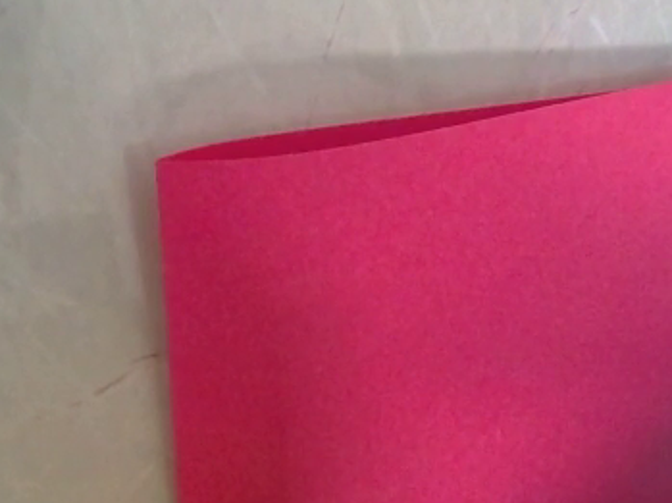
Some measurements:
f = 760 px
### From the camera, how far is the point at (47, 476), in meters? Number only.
0.072

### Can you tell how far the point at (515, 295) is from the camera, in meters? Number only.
0.097

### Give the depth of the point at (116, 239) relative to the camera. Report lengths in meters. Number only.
0.070

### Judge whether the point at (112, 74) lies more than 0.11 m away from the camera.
no

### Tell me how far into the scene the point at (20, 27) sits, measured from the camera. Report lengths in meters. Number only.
0.062

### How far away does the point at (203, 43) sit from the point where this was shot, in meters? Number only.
0.070

